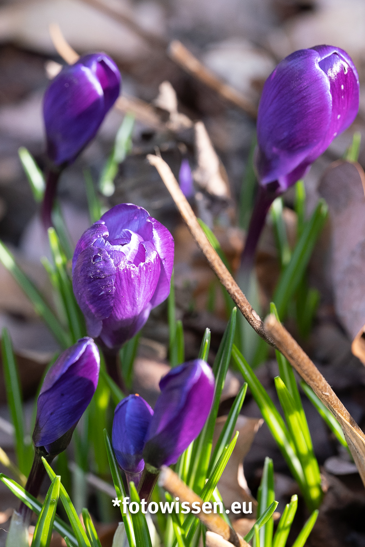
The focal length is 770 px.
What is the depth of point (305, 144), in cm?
23.7
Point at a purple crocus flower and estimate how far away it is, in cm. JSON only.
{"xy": [298, 126], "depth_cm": 23.3}
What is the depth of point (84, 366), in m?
0.191
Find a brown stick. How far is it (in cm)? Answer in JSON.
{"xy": [208, 247], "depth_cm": 21.0}
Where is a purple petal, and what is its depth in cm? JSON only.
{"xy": [66, 391], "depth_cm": 19.4}
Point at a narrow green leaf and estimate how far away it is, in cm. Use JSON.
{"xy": [271, 418], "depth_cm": 23.3}
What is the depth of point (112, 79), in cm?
26.5
